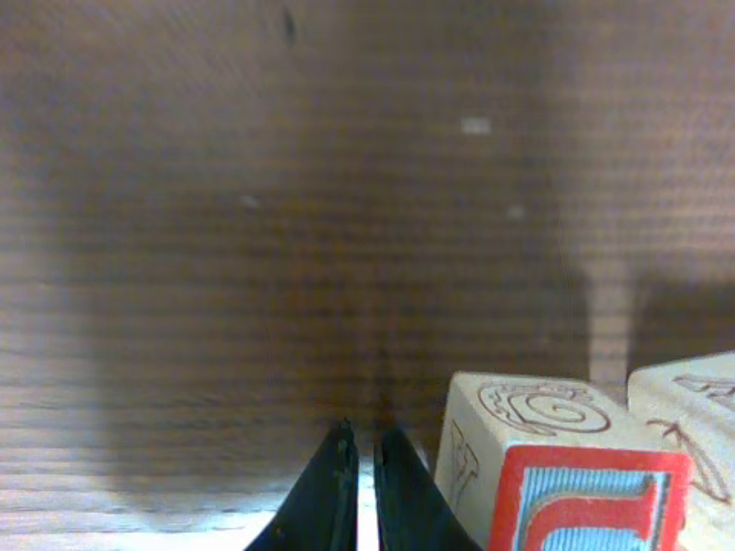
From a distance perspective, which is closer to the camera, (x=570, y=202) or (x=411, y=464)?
(x=411, y=464)

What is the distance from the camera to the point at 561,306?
0.326 ft

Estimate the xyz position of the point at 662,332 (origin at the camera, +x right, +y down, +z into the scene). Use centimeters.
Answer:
(6.1, 1.2, 10.2)

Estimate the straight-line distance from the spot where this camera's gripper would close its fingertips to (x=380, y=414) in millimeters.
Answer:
8

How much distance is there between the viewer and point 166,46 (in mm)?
86

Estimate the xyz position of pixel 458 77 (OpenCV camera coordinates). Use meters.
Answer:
(0.017, -0.037, 0.092)

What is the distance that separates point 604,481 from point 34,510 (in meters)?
0.103

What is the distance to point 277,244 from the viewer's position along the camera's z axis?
9.3 cm

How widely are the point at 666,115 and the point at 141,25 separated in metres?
0.099

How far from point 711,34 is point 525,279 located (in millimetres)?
59

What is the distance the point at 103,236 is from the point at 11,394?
0.114 feet

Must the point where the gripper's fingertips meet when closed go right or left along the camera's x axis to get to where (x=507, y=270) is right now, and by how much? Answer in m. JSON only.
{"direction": "right", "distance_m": 0.029}

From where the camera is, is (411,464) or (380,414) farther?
(380,414)

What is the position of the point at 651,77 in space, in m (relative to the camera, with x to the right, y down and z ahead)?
(0.055, -0.038, 0.095)

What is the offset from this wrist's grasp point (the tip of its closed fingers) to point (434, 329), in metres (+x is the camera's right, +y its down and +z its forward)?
(0.014, -0.023, 0.002)

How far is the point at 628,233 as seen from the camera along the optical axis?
0.099 m

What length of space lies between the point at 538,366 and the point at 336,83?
2.66 inches

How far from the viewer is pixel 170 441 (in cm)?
9.6

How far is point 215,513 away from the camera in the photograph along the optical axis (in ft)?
0.324

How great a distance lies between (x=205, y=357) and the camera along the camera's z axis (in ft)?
0.309

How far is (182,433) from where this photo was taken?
0.096m

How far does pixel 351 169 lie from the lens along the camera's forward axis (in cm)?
9.2

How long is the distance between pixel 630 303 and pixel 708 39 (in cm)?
5.3
